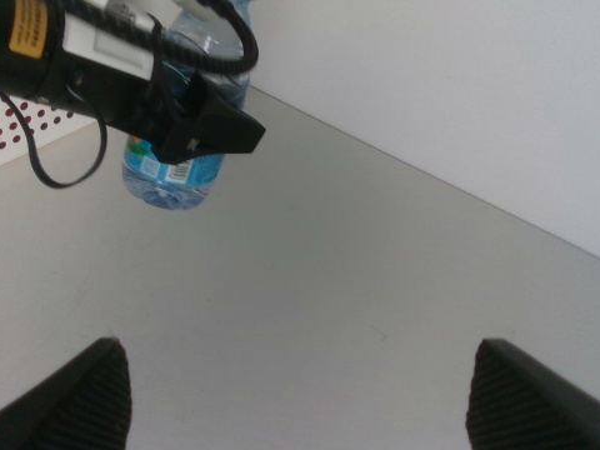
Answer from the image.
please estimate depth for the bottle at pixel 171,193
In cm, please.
around 36.9 cm
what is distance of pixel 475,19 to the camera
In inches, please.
around 19.7 in
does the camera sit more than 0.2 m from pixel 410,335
yes
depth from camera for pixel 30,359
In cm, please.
around 40.8 cm
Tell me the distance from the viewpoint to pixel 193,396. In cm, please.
around 40.2 cm
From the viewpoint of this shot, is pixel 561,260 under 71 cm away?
yes
